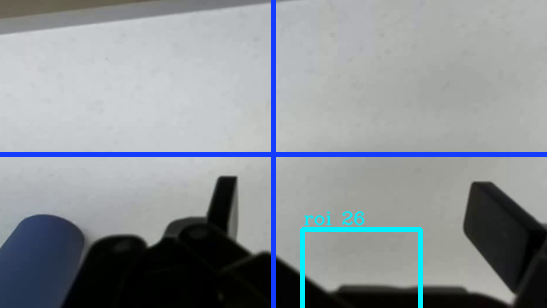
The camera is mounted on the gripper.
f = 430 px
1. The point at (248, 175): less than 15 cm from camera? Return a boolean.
false
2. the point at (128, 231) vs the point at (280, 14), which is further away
the point at (128, 231)
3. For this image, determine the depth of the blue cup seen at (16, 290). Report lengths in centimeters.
31.1 cm
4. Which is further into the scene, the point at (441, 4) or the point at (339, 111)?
the point at (339, 111)
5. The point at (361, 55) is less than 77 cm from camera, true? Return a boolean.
true
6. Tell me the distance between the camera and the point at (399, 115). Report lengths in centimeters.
34.8 cm
